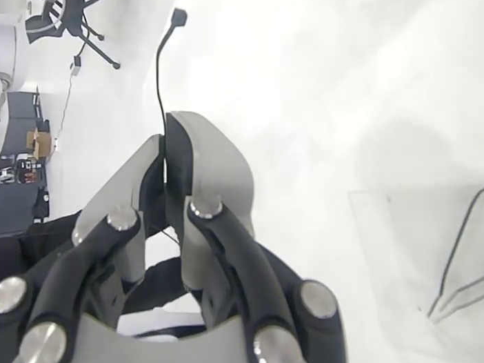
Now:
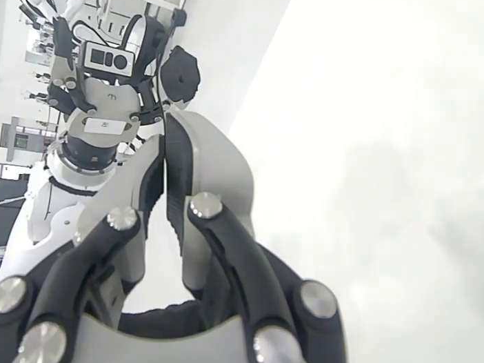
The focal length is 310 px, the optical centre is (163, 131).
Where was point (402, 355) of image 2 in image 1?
[339, 165]
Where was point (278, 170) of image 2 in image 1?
[231, 10]
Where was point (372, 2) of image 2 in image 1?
out of view
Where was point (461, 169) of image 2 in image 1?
out of view
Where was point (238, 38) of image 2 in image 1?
out of view
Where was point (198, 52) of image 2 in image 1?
out of view
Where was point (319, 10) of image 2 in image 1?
out of view
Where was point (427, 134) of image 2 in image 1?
out of view
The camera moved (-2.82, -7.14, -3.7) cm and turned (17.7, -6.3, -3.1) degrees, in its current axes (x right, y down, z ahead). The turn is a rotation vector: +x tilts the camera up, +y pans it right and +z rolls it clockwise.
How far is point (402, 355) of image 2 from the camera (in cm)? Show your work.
Match in image 1: (339, 165)
Lens distortion: small
Corrected for the turn = (339, 165) rotated by (-17.7, 6.3, 3.1) degrees = (403, 289)
Disparity in y = 289 - 355 = -66 px
Pixels from centre = 289 - 131 = 158 px
Depth = (focal length × move down - pixels from centre × move ahead) / disparity = (310 × (-7.14) - 158 × (-3.7)) / (-66) = (-2213.4 - (-584.6)) / (-66) = -1628.8 / (-66) = 24.7 cm
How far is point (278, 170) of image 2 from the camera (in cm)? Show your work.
Match in image 1: (231, 10)
Lens distortion: small
Corrected for the turn = (231, 10) rotated by (-17.7, 6.3, 3.1) degrees = (266, 114)
Disparity in y = 114 - 170 = -56 px
Pixels from centre = 114 - 131 = -17 px
Depth = (focal length × move down - pixels from centre × move ahead) / disparity = (310 × (-7.14) - (-17) × (-3.7)) / (-56) = (-2213.4 - 62.9) / (-56) = -2276.3 / (-56) = 40.6 cm
